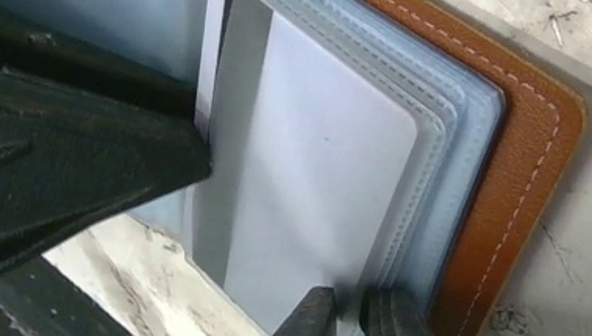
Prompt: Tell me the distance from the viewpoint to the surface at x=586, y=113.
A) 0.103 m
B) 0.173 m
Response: A) 0.103 m

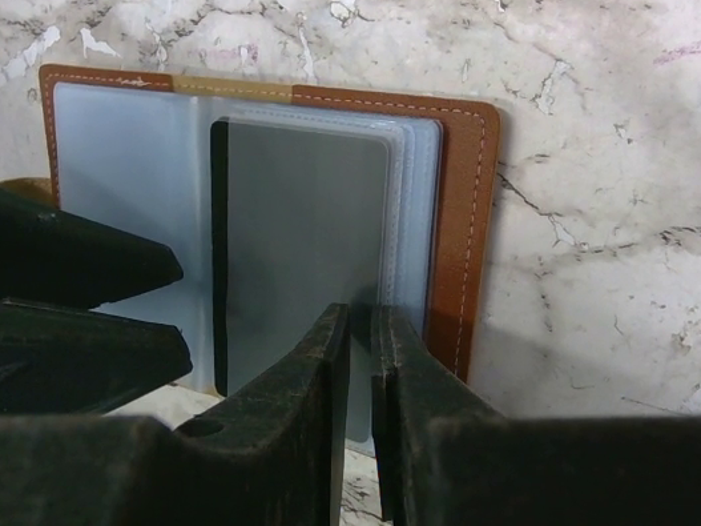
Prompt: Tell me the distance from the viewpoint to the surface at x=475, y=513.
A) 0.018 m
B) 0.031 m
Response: B) 0.031 m

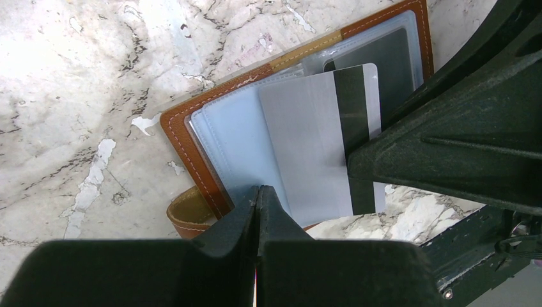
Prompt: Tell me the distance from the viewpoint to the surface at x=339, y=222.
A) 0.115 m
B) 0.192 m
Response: B) 0.192 m

